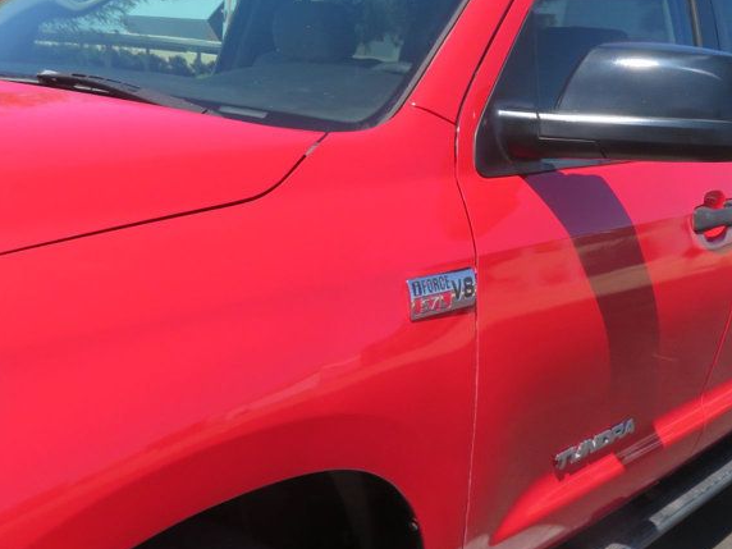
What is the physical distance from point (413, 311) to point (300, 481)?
1.08ft

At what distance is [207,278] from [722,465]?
233 cm

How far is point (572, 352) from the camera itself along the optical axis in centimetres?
206

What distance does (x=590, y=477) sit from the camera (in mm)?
2298

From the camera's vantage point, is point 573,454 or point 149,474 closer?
point 149,474

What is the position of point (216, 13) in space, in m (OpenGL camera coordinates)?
(-0.37, 0.64, -2.50)

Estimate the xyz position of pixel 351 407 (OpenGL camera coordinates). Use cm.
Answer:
(-2, -20, -155)

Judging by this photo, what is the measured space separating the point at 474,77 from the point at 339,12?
414 mm

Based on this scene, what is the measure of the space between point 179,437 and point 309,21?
1.25m

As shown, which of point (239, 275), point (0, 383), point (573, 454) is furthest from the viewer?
point (573, 454)

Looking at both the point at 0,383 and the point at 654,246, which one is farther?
the point at 654,246

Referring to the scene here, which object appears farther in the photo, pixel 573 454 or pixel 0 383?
pixel 573 454

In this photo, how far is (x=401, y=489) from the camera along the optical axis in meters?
1.71

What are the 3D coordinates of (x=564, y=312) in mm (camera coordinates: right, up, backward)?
(386, -75, -2026)

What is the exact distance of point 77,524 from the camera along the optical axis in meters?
1.18

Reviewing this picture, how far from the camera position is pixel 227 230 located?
144 cm

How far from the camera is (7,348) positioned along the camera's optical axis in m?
1.15

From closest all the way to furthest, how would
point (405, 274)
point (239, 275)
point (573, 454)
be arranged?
point (239, 275) < point (405, 274) < point (573, 454)

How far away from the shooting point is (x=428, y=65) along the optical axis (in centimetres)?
194

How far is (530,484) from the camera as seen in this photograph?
2094 millimetres

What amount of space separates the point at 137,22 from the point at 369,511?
1.30m

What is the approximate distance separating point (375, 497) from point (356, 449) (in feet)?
0.76

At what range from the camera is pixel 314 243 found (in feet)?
5.05
